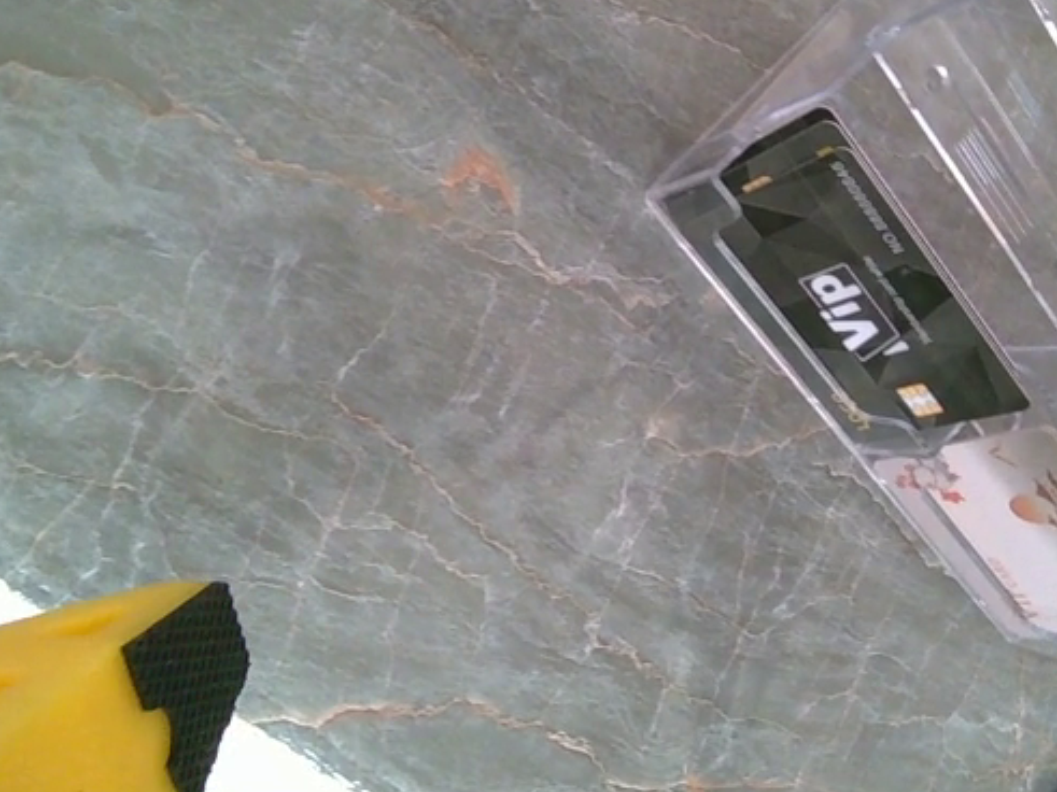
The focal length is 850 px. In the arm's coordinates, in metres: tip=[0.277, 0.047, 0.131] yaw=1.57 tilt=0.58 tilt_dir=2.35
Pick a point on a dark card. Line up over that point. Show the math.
Dark card: pixel (816, 237)
Going straight down, the gripper lands at: (443, 429)
Offset right in the image ≈ 0.085 m
Offset up in the image ≈ 0.045 m
Image right, in the arm's axes = (cos(yaw), sin(yaw)) = (cos(1.57), sin(1.57)) = (0.001, 1.000)
Image up, in the arm's axes = (-sin(yaw), cos(yaw)) = (-1.000, 0.001)
Move = offset right · image right + offset up · image up = 0.085 · (0.001, 1.000) + 0.045 · (-1.000, 0.001) = (-0.045, 0.085) m
Goal = tip + move = (0.277, 0.047) + (-0.045, 0.085) = (0.232, 0.132) m
Length of the move = √((-0.045)² + 0.085²) = 0.096 m
Lined up before moving (within 0.02 m)? 0.096 ≥ 0.02, so no
